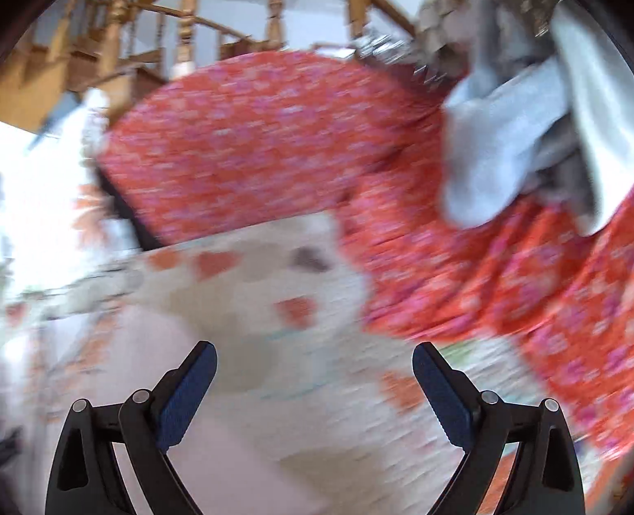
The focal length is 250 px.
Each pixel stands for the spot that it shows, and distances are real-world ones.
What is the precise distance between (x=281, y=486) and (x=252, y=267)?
0.320 metres

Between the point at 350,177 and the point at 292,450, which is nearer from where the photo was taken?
the point at 292,450

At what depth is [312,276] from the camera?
0.393 metres

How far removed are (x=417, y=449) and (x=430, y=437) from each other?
0.064 feet

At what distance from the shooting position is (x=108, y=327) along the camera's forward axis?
26.1 cm

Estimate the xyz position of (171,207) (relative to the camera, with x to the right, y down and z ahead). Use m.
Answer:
(-0.318, -0.115, 0.479)

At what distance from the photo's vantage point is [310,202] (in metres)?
0.568

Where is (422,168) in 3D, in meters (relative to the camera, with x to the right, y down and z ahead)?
(0.209, -0.180, 0.449)

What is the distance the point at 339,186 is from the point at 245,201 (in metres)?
0.213

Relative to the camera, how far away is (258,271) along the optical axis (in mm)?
395

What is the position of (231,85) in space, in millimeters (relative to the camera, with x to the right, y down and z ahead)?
(-163, -336, 384)

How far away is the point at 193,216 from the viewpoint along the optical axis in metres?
0.507

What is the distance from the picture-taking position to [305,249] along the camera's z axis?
0.451 meters

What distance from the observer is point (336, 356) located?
278 mm

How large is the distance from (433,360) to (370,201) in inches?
16.56

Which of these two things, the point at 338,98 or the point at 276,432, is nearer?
the point at 276,432

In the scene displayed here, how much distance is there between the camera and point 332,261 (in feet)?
1.401

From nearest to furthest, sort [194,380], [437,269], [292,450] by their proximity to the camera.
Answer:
[194,380], [292,450], [437,269]

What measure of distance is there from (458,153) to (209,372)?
306 millimetres

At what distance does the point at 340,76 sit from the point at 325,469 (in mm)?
609

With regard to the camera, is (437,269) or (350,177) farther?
(350,177)

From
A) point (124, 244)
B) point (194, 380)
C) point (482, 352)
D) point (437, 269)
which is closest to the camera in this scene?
point (194, 380)

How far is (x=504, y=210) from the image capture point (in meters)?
0.285
